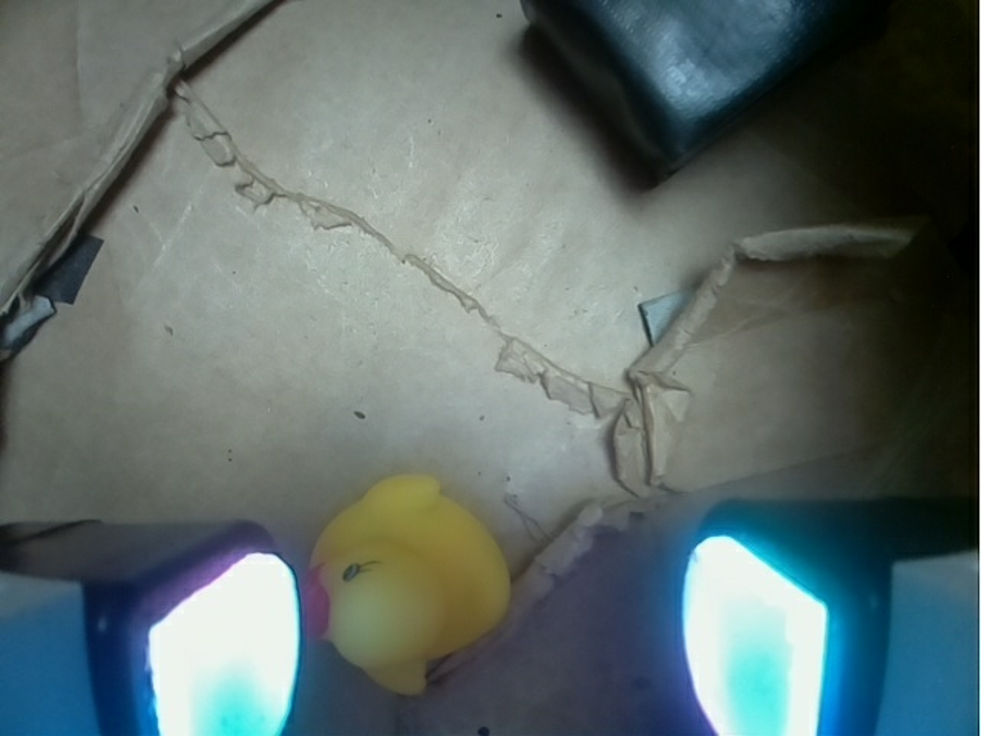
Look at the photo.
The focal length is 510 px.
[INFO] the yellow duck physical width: 3.0 cm
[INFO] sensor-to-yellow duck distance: 7.3 cm
